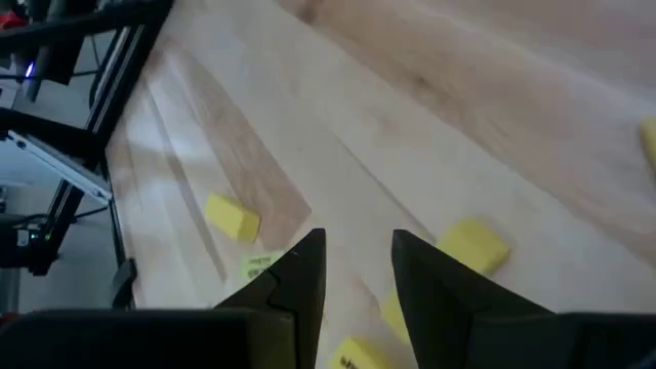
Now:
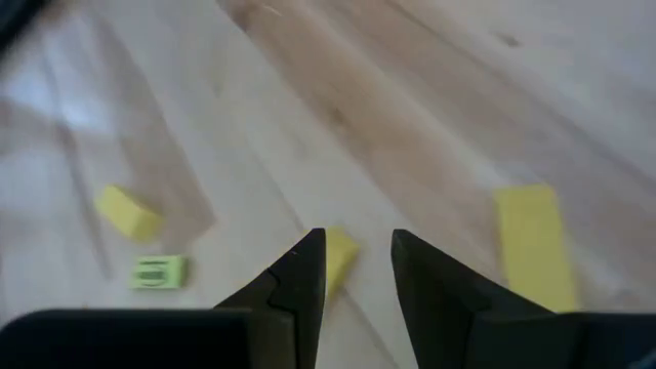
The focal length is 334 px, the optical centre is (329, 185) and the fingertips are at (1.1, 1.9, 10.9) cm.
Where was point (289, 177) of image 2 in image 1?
[380, 159]
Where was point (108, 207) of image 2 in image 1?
[213, 215]
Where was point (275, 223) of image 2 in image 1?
[373, 208]
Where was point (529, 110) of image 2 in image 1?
out of view
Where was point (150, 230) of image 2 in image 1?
[252, 231]
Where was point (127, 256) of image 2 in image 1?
[237, 257]
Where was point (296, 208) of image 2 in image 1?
[394, 191]
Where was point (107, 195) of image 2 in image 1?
[212, 205]
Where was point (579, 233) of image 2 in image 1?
out of view
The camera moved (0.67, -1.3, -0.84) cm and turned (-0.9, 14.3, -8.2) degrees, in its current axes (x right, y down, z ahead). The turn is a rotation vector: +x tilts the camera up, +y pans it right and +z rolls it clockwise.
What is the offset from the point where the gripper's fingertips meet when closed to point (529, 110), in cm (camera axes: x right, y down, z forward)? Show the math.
Same point in image 1: out of view, so can't triangulate
Depth by eye: about 14.9 cm
Right of the camera = (x - centre x) * depth / focal length = (529 - 329) * 14.9 / 334 = 8.9 cm
Down from the camera = (y - centre y) * depth / focal length = (110 - 185) * 14.9 / 334 = -3.3 cm
Offset = (right, down, depth) - fingertips = (8.9, -3.3, 14.9) - (1.1, 1.9, 10.9) = (7.8, -5.2, 4.0) cm
Between the fingers? no
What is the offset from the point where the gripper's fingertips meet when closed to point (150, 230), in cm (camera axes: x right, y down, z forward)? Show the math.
Same point in image 1: (252, 231)
Lens distortion: small
Corrected for the turn = (252, 231) rotated by (0.9, -14.3, 8.2) degrees = (151, 211)
Parallax in y = 211 - 230 = -19 px
Pixels from centre = 211 - 185 = 26 px
Depth = (focal length * move down - pixels from centre * move ahead) / parallax = (334 * (-1.3) - 26 * (-0.84)) / (-19) = (-434.2 - (-21.84)) / (-19) = -412.36 / (-19) = 21.7 cm
Right of the camera = (x - centre x) * depth / focal length = (150 - 329) * 21.7 / 334 = -11.6 cm
Down from the camera = (y - centre y) * depth / focal length = (230 - 185) * 21.7 / 334 = 2.9 cm
Offset = (right, down, depth) - fingertips = (-11.6, 2.9, 21.7) - (1.1, 1.9, 10.9) = (-12.7, 1.0, 10.8) cm
Between the fingers? no
